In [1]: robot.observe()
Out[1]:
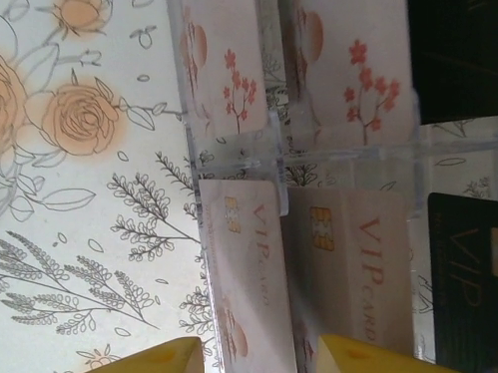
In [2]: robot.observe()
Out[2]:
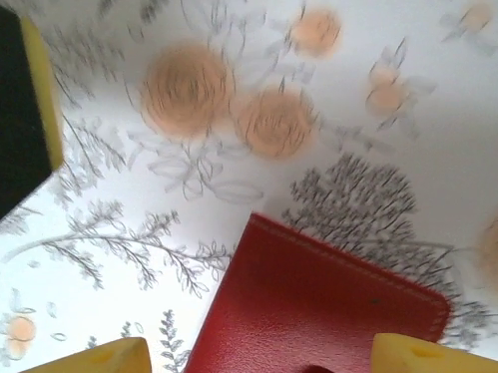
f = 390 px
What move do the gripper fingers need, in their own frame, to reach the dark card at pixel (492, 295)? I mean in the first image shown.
Head 50 millimeters right, 19 millimeters up and 3 millimeters back.
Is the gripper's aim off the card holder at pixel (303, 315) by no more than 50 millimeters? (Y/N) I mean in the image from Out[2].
Y.
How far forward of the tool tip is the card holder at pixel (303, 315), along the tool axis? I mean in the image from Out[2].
That'd be 37 millimeters.
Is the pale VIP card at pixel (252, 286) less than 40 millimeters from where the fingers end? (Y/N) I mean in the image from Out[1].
Y.
